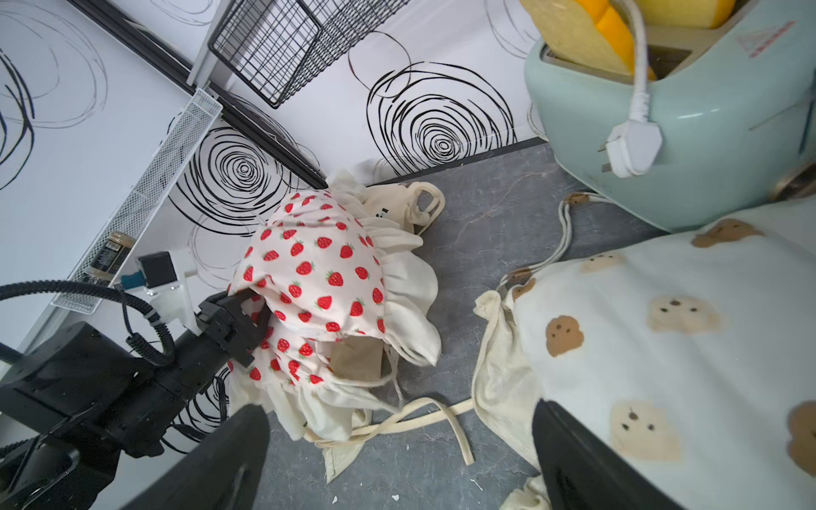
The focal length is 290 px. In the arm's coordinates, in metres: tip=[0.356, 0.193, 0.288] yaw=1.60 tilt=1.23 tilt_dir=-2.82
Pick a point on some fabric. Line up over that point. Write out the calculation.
Fabric: pixel (667, 330)
Spot straight below the gripper: (588, 469)
Error right in the image ≈ 0.093 m
Error up in the image ≈ 0.064 m
Image right, in the arm's axes = (cos(yaw), sin(yaw)) = (cos(1.60), sin(1.60)) = (-0.029, 1.000)
Image up, in the arm's axes = (-sin(yaw), cos(yaw)) = (-1.000, -0.029)
Move = error right * image right + error up * image up = 0.093 * (-0.029, 1.000) + 0.064 * (-1.000, -0.029) = (-0.067, 0.091) m
New position = tip + move = (0.356, 0.193) + (-0.067, 0.091) = (0.289, 0.284) m
Length of the move = sqrt((-0.067)^2 + 0.091^2) = 0.113 m
Lined up to begin with (within 0.02 m)? 0.113 >= 0.02, so no
